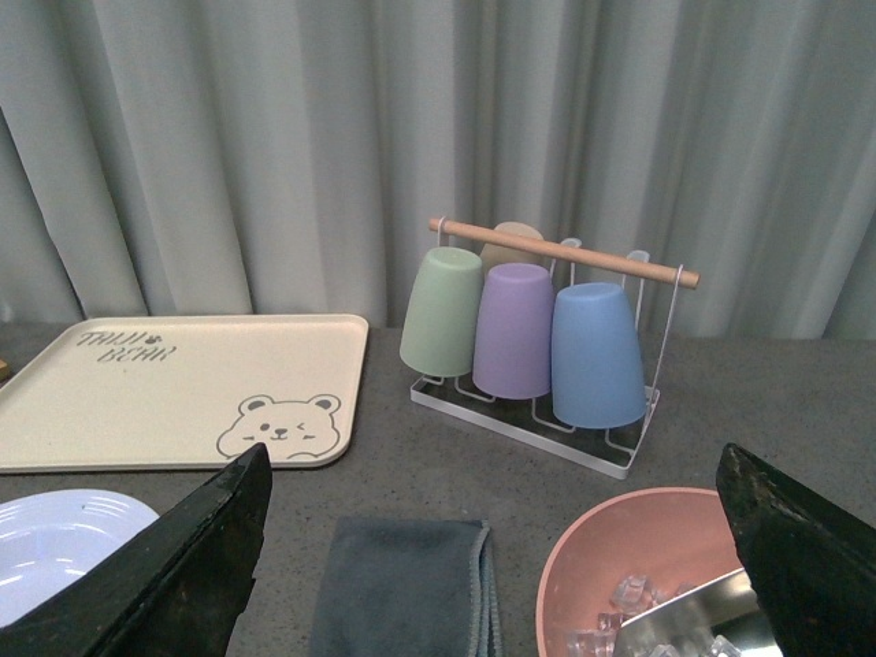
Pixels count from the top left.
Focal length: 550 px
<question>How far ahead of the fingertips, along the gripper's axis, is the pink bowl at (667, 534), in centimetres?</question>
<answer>The pink bowl at (667, 534): 16.2 cm.</answer>
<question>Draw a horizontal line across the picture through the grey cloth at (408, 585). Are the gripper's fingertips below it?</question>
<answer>No.</answer>
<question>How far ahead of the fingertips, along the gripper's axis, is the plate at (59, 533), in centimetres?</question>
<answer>The plate at (59, 533): 20.0 cm.</answer>
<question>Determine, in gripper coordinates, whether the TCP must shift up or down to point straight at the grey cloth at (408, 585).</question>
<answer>It's down in the gripper's frame.</answer>
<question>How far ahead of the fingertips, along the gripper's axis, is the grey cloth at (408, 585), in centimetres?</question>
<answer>The grey cloth at (408, 585): 16.3 cm.</answer>
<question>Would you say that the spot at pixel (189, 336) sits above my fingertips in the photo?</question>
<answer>Yes.</answer>
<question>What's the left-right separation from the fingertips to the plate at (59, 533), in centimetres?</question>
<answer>Maybe 29.4 cm left.</answer>
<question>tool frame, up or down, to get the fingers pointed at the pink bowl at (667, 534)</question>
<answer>It's down.</answer>
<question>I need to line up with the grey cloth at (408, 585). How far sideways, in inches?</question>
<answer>1.2 in left, roughly.</answer>
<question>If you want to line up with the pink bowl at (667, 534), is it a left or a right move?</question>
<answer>My answer: right.</answer>
